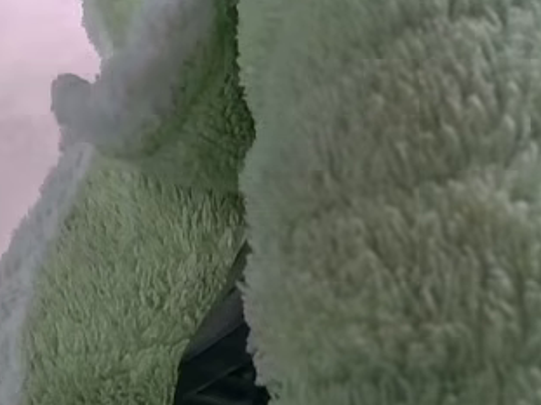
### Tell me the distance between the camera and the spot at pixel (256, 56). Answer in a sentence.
Along the camera's viewing axis, the spot at pixel (256, 56) is 2.7 inches out.

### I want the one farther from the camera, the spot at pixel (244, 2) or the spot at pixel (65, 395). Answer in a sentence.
Of the spot at pixel (244, 2) and the spot at pixel (65, 395), the one farther from the camera is the spot at pixel (65, 395).

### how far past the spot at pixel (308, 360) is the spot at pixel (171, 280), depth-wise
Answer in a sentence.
The camera's distance to the spot at pixel (171, 280) is greater than its distance to the spot at pixel (308, 360) by 1.6 inches.

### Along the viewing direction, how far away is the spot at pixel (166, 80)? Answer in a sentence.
The spot at pixel (166, 80) appears at a camera distance of 3.4 inches.

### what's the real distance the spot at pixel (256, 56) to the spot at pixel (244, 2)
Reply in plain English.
Straight-line distance, the spot at pixel (256, 56) to the spot at pixel (244, 2): 0.3 inches.

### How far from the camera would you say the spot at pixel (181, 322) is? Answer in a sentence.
The spot at pixel (181, 322) is at a depth of 3.8 inches.

